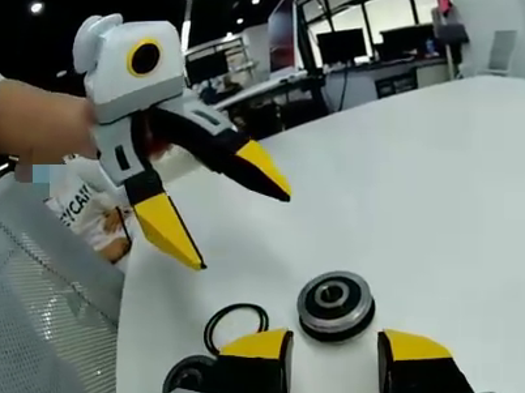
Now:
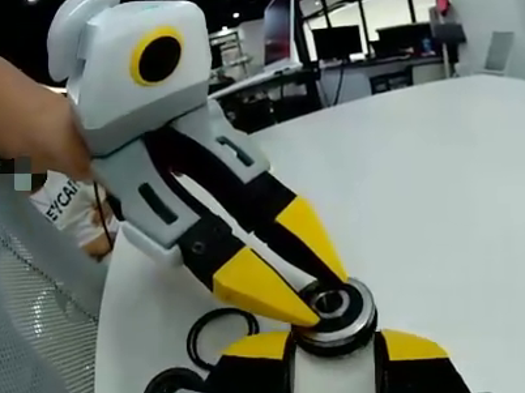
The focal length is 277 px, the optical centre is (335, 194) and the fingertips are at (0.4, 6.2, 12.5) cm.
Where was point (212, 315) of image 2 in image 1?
[227, 310]
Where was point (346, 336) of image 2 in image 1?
[346, 323]
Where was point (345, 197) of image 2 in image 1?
[349, 200]
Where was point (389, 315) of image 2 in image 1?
[392, 314]
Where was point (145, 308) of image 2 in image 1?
[165, 304]
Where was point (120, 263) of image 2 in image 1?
[139, 260]
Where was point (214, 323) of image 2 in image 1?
[229, 317]
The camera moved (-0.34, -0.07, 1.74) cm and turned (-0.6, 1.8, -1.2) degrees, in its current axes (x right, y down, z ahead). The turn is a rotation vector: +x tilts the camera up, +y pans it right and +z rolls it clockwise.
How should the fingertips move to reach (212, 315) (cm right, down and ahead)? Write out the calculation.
Match in image 1: (227, 310)
Lens distortion: too large to triangulate
Estimated depth ≈ 14.6 cm
Right of the camera ≈ -7.6 cm
Down from the camera ≈ 7.4 cm
Offset = (right, down, depth) - fingertips = (-7.6, 7.4, 14.6) - (0.4, 6.2, 12.5) = (-8.0, 1.2, 2.1) cm
Is that point where the fingertips would close? no
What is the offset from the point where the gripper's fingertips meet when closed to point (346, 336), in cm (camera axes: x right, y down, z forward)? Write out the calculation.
Match in image 1: (346, 323)
Lens distortion: too large to triangulate
Estimated depth ≈ 10.8 cm
Right of the camera ≈ 0.5 cm
Down from the camera ≈ 6.1 cm
Offset = (right, down, depth) - fingertips = (0.5, 6.1, 10.8) - (0.4, 6.2, 12.5) = (0.1, -0.1, -1.7) cm
Is that point where the fingertips would close? yes
